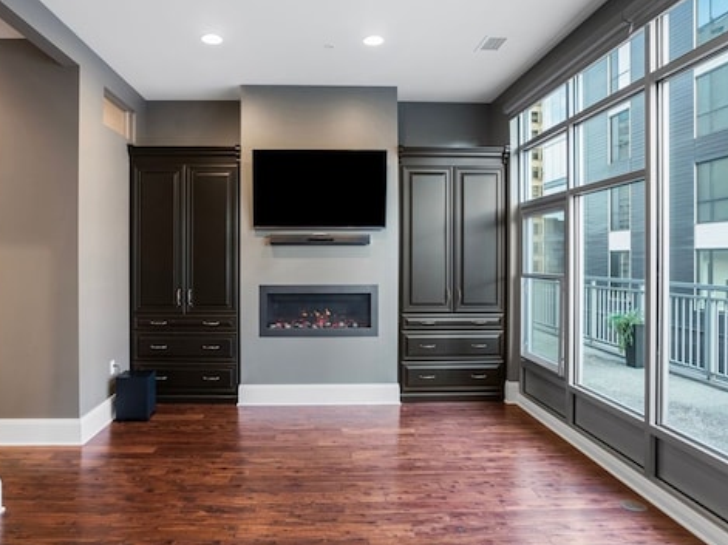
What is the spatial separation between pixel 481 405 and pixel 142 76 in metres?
4.43

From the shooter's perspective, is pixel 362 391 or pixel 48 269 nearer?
pixel 48 269

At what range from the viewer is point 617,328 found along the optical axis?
3.44 meters

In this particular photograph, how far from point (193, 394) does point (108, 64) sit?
3069mm

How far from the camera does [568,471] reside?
3317mm

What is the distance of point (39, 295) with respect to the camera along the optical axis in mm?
3396

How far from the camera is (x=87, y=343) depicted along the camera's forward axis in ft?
11.7

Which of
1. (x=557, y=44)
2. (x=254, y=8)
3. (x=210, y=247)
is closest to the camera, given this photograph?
(x=254, y=8)

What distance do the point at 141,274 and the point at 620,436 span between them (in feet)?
13.4

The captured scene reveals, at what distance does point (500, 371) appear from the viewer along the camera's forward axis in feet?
16.2

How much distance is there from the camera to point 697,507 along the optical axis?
262cm

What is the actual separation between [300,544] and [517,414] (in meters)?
2.75

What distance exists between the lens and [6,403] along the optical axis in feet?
11.2

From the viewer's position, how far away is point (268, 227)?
14.7 feet

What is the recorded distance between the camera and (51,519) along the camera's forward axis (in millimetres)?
2484

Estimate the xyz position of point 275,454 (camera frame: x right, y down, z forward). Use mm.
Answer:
(-637, 1295, 3429)

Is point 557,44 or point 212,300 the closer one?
point 557,44

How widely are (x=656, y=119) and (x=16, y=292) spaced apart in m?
4.40

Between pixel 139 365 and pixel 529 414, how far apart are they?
366cm

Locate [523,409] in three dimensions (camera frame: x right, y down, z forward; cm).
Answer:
(147, 127, 468)

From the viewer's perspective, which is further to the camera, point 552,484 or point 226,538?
point 552,484

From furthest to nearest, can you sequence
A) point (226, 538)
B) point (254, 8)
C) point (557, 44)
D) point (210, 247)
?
point (210, 247) > point (557, 44) > point (254, 8) > point (226, 538)

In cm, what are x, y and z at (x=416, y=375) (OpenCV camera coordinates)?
(50, 101, 481)
